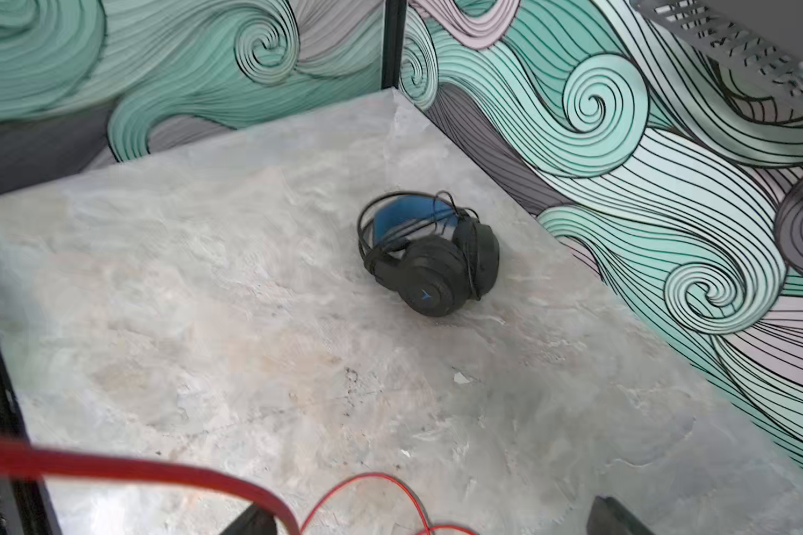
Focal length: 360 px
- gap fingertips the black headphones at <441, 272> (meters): 0.359
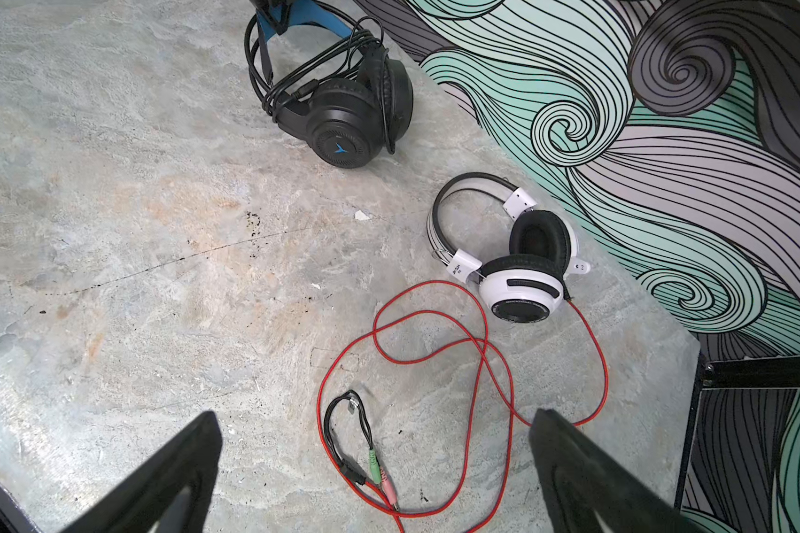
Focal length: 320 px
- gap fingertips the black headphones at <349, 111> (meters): 0.346
